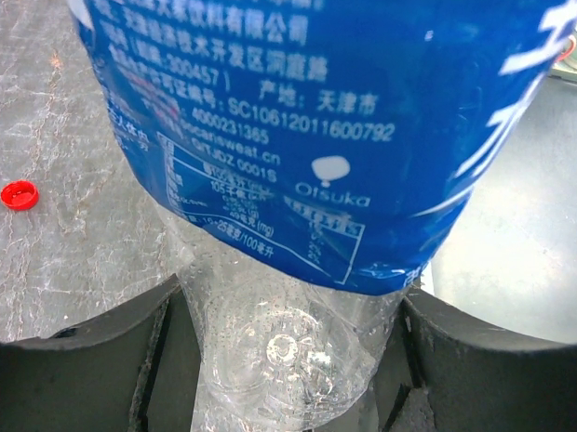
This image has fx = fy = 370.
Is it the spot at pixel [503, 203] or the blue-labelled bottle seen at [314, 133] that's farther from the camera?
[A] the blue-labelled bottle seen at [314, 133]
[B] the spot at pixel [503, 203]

[B] the spot at pixel [503, 203]

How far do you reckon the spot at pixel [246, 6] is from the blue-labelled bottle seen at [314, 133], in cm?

1.6cm

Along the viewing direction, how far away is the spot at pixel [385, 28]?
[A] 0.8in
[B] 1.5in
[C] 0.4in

[B] 1.5in

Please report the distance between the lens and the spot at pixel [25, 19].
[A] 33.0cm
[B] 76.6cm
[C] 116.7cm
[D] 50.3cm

[D] 50.3cm

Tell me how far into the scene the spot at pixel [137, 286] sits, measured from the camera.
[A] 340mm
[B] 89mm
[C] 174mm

[A] 340mm

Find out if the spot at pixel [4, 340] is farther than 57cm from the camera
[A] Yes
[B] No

[B] No

